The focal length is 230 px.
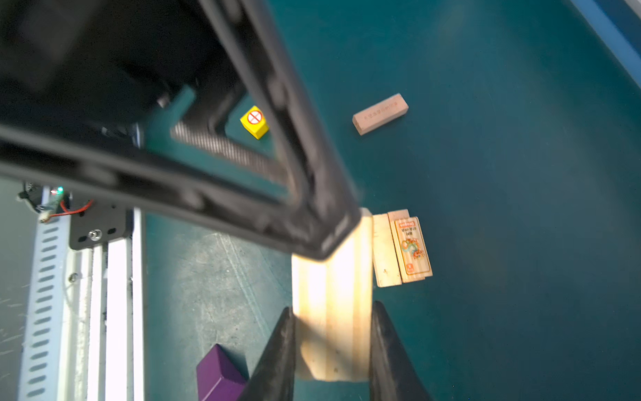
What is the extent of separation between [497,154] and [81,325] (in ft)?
1.79

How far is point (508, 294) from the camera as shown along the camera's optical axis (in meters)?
0.27

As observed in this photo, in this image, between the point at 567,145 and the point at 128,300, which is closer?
the point at 128,300

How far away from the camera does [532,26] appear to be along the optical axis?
361 mm

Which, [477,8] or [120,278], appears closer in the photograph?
[120,278]

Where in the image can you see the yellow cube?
[254,122]

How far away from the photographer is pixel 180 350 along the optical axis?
0.27 metres

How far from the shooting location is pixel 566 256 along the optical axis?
0.28 metres

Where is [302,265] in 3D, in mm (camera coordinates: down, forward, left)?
(22, 86, 6)

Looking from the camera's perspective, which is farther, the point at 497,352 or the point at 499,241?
the point at 499,241

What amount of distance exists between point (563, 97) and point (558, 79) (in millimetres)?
30

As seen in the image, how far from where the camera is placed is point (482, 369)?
0.842 ft

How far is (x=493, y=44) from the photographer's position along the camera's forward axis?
355mm

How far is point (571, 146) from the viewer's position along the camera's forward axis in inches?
12.28

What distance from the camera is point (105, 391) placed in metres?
0.26

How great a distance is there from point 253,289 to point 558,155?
42.8cm

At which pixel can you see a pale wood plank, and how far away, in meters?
[332,300], 0.087 meters

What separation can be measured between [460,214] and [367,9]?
0.34 metres

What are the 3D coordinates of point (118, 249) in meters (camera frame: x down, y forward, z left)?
(0.056, 0.294, 0.251)

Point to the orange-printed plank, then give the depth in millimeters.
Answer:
[412,248], 259 millimeters
